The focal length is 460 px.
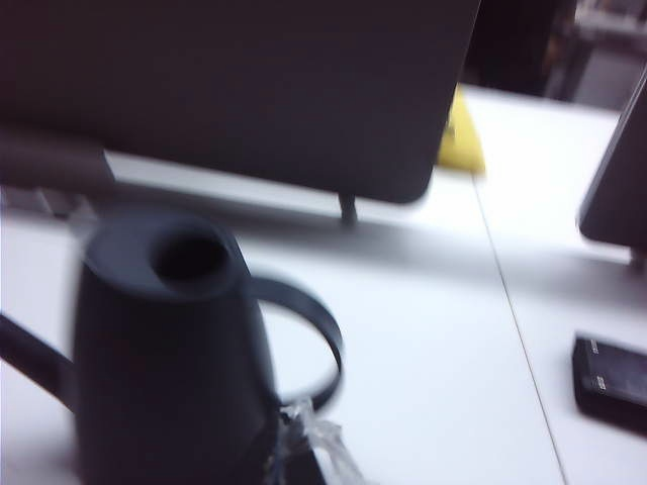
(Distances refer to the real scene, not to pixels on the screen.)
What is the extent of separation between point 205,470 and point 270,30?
0.438 meters

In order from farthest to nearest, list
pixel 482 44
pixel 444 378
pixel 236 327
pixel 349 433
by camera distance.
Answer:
pixel 482 44 → pixel 444 378 → pixel 349 433 → pixel 236 327

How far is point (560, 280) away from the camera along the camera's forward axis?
57.1 centimetres

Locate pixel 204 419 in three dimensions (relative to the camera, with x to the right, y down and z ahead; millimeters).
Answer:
(-72, 103, 266)

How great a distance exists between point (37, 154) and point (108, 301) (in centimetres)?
47.4

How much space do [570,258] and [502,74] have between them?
2.687 metres

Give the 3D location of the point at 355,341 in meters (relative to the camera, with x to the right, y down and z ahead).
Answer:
(0.025, 0.098, 0.448)

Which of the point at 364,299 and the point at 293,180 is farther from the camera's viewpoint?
the point at 293,180

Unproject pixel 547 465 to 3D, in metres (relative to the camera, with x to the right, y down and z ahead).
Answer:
(0.172, 0.177, 0.364)

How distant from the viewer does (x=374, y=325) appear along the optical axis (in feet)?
1.536

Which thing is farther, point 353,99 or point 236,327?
point 353,99

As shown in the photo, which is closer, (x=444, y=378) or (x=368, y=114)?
(x=444, y=378)

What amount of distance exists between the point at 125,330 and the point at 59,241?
0.358 metres

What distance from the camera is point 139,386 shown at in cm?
24.2

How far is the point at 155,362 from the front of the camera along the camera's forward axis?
9.25 inches

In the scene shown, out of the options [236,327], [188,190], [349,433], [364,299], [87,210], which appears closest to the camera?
[236,327]

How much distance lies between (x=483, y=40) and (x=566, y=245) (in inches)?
102.39

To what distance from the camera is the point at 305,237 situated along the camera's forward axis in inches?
22.91

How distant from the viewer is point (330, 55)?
518 mm

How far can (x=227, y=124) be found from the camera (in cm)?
58.4

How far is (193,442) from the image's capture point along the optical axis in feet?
0.886

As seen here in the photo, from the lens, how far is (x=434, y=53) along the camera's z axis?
50.2 centimetres

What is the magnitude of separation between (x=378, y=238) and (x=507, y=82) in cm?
279.9
